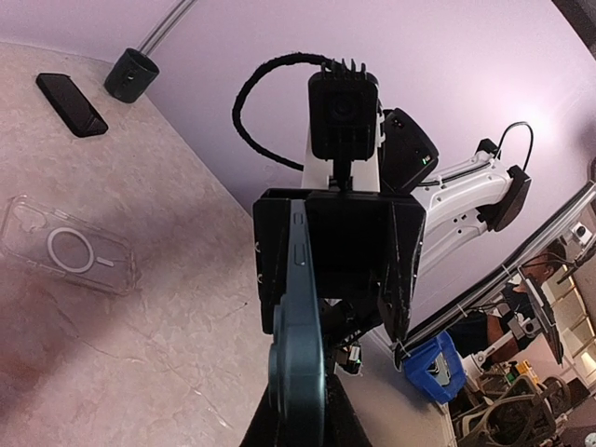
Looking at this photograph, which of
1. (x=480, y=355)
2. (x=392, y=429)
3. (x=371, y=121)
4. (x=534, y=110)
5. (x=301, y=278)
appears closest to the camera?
(x=301, y=278)

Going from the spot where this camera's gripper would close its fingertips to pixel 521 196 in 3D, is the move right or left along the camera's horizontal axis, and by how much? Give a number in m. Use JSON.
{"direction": "right", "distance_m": 0.326}

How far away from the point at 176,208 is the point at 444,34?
0.659 metres

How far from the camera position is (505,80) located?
1.952 feet

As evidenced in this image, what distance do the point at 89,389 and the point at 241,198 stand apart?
0.604m

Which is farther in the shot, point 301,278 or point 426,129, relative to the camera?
point 426,129

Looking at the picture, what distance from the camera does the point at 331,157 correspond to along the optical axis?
178 mm

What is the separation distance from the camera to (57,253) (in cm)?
26.2

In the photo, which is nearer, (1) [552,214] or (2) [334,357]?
(2) [334,357]

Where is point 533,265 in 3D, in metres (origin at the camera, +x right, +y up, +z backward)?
(0.560, -0.100, -0.646)

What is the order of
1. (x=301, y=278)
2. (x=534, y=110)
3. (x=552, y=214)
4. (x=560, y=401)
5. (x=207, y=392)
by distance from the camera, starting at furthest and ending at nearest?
(x=560, y=401) → (x=552, y=214) → (x=534, y=110) → (x=207, y=392) → (x=301, y=278)

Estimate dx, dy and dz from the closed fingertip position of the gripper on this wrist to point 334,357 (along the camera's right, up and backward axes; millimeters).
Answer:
(61, -181, -446)

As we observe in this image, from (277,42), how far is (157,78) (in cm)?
32.6

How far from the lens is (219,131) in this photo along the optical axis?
0.748 metres

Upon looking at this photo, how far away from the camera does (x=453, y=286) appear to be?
2.394ft

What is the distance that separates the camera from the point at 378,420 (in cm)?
50.0

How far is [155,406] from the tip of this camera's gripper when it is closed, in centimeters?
22.8

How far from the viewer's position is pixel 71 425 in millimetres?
171

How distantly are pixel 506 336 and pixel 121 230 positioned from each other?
1.426 m

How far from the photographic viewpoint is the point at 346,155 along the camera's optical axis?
0.577ft

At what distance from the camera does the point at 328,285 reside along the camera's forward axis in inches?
7.40

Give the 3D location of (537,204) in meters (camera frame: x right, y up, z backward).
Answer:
(0.572, 0.047, -0.644)

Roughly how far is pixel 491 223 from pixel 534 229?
34.6 cm

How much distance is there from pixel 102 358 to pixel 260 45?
2.293 ft

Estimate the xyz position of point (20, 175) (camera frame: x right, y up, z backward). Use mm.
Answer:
(-306, 53, -269)

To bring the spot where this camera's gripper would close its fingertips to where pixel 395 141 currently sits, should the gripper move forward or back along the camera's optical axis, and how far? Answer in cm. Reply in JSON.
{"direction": "forward", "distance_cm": 17.0}

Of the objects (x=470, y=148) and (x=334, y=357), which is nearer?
(x=334, y=357)
